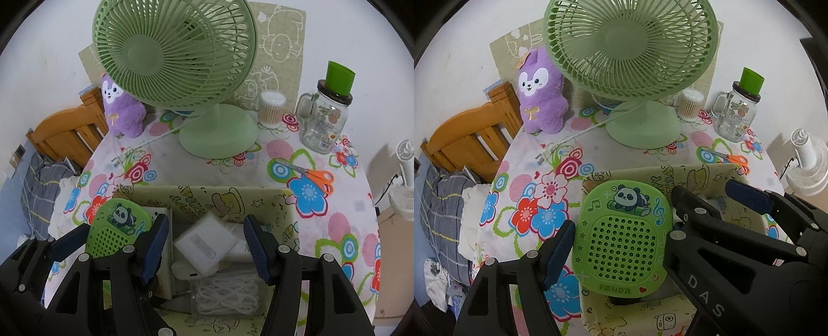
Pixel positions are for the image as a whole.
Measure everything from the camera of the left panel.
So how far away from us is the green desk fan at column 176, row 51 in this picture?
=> Around 120 millimeters
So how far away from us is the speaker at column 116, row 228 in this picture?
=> Around 115 millimeters
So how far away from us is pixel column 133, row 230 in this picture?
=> Around 113 millimeters
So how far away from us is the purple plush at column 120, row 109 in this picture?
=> Around 330 millimeters
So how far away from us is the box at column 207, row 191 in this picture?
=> Around 154 millimeters
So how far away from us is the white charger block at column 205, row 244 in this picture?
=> Around 155 millimeters
